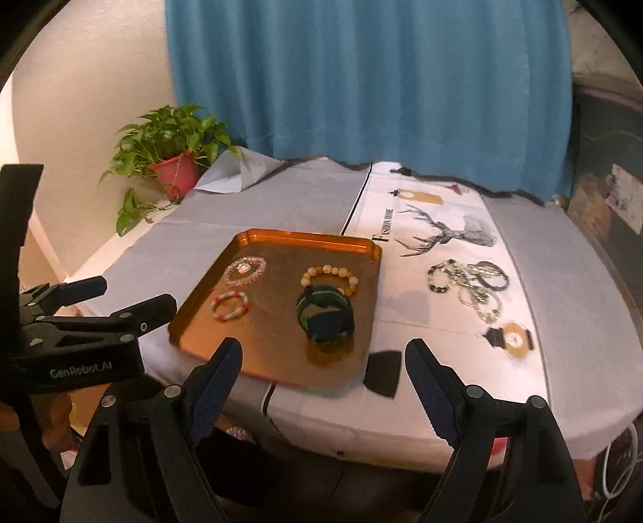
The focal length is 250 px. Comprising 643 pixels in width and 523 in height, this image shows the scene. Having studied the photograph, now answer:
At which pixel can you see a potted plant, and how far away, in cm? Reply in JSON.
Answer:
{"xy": [173, 153], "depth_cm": 56.6}

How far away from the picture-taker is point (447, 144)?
1.725 feet

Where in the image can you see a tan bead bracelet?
[330, 278]

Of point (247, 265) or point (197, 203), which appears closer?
point (247, 265)

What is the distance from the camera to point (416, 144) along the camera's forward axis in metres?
0.562

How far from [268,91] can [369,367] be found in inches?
29.98

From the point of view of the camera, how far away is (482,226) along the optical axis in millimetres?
438

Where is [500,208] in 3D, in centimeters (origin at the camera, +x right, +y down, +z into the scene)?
(45.8, -16.3, 50.2)

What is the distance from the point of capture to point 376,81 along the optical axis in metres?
0.516

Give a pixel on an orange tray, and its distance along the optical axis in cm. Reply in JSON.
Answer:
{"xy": [374, 258], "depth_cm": 37.9}

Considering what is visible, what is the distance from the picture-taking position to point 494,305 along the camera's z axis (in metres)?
0.285

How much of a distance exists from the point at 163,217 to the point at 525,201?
1069 mm

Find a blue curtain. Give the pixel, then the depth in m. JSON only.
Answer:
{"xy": [362, 81], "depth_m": 0.507}

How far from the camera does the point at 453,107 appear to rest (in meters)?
0.455

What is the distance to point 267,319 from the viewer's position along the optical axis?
30.3 centimetres

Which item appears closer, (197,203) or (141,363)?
(141,363)

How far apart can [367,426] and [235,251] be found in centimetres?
34.6

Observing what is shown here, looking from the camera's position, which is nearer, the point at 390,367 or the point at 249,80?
the point at 390,367

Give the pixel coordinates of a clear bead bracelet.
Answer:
[245, 270]

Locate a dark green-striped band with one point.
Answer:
(326, 313)

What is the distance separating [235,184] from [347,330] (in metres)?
0.567

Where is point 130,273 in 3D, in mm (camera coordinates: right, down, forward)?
(-399, 3, 403)

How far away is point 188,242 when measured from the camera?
1.523 ft
